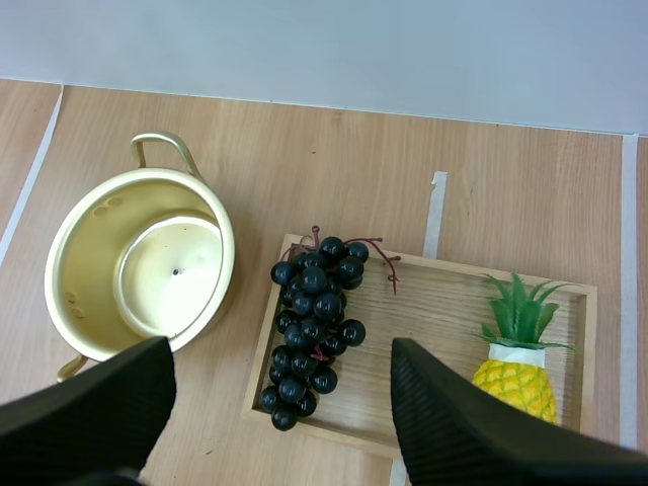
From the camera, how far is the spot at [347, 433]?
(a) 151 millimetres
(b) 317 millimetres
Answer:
b
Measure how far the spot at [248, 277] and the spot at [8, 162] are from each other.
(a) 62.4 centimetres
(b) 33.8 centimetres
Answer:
b
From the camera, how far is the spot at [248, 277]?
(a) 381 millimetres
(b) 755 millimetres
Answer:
a
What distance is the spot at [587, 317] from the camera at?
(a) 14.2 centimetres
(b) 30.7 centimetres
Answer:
b
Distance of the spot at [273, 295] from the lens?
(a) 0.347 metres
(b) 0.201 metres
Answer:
a
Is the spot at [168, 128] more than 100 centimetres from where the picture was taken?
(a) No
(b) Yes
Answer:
a
